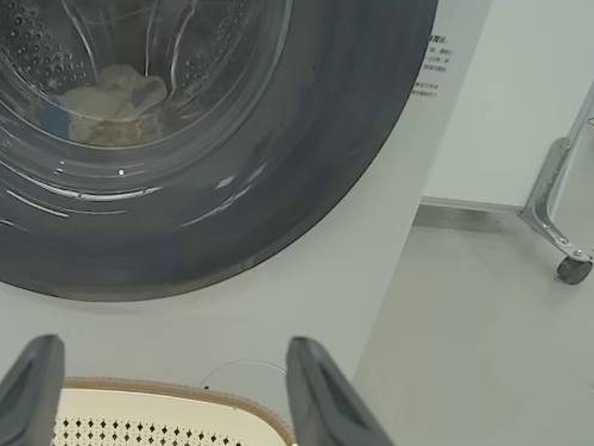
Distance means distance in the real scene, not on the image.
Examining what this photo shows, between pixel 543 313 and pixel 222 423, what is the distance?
75.8cm

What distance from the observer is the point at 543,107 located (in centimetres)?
127.3

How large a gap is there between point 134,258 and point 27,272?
0.096 metres

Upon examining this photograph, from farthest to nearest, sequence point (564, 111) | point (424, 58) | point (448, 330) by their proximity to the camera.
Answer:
point (564, 111), point (448, 330), point (424, 58)

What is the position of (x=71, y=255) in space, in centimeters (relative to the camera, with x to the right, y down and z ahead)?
(-18.9, 2.7, 46.4)

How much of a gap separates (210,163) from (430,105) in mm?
177

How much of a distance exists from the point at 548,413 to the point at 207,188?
2.094 feet

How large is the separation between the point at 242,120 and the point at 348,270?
0.179 meters

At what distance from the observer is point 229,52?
452mm

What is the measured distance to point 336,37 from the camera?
0.429 m

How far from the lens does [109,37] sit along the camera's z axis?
44.9cm

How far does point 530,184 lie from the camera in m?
1.360

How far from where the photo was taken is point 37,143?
468mm

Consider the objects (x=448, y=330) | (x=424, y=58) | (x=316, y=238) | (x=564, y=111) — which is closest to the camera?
(x=424, y=58)

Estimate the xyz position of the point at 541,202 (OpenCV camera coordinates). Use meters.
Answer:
(0.512, -0.037, 1.368)

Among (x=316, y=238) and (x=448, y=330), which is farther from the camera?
(x=448, y=330)

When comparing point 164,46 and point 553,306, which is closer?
point 164,46

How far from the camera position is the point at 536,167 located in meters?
1.339

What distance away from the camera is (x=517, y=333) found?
1.030 meters

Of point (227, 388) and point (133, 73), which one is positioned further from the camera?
point (227, 388)

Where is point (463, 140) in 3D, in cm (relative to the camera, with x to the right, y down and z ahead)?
(32.8, -16.0, 126.9)

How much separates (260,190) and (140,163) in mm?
108

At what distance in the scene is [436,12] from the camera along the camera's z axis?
0.455 m
